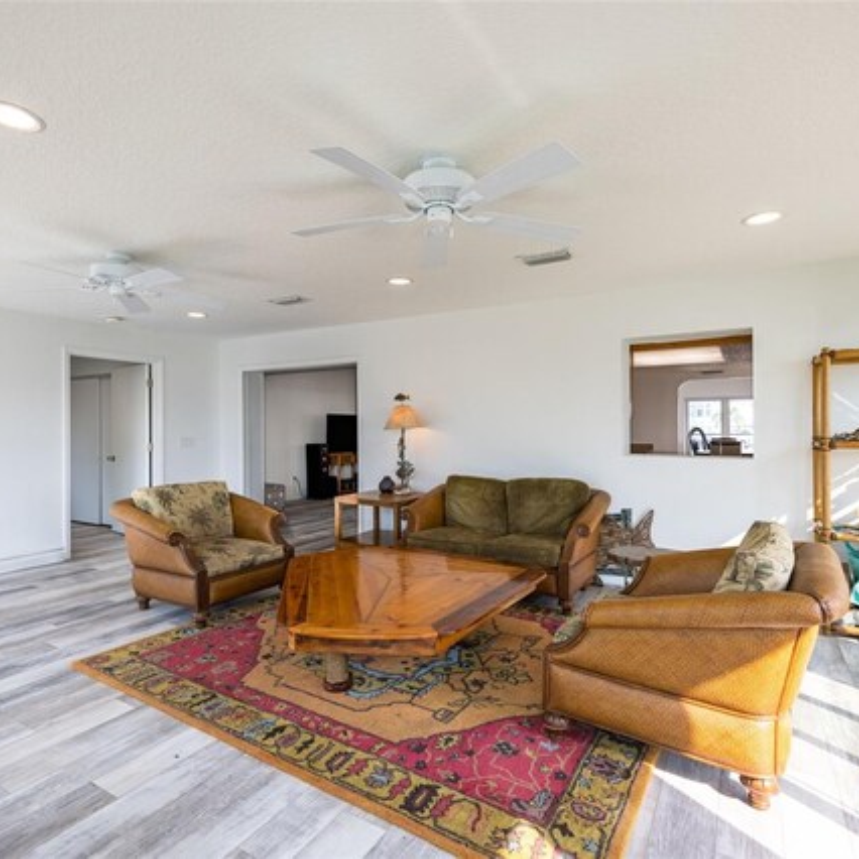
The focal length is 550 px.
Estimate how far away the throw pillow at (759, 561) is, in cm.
213.7
